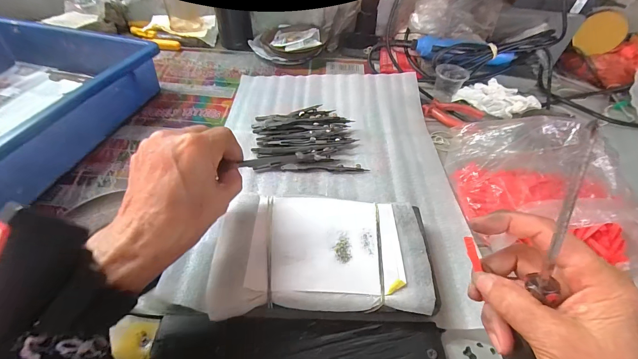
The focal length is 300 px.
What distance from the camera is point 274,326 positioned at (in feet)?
0.795

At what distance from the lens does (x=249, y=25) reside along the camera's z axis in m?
0.577

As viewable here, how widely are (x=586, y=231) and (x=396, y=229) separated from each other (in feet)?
0.695

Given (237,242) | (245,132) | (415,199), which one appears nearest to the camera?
(237,242)

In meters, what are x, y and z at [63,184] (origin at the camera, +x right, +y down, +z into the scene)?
(-0.286, 0.005, 0.335)

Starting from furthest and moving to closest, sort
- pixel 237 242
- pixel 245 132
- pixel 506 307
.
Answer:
1. pixel 245 132
2. pixel 237 242
3. pixel 506 307

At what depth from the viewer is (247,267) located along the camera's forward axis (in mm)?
251

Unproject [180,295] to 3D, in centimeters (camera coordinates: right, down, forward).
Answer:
(-11.5, 9.7, 24.8)

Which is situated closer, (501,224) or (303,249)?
(501,224)

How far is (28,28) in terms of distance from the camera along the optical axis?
430 mm

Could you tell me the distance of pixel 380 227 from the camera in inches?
11.24

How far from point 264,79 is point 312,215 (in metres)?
0.310

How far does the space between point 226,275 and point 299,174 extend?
15.6 centimetres

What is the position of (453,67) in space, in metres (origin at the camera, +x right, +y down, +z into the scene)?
(0.218, -0.182, 0.483)

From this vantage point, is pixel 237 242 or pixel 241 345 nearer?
pixel 241 345

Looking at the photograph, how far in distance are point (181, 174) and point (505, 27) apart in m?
0.597

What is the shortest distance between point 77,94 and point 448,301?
17.36 inches

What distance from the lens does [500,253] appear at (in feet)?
0.704

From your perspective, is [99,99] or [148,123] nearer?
[99,99]

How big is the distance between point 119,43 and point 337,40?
1.213ft

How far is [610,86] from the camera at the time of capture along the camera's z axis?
0.555m

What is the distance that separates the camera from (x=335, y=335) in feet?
0.791

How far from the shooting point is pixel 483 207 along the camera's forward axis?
315mm
